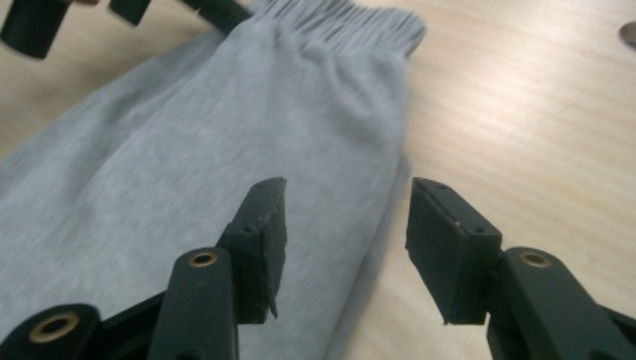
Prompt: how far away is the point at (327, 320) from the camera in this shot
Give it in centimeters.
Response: 14 cm from the camera.

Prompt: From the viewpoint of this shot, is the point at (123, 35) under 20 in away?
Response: Yes.

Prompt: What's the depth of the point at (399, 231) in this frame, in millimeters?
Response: I'd say 162 mm.

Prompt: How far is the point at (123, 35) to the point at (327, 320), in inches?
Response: Approximately 11 in.

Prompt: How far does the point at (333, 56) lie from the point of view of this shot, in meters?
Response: It's about 0.19 m away.

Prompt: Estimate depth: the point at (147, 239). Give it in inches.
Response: Somewhere near 6 in.

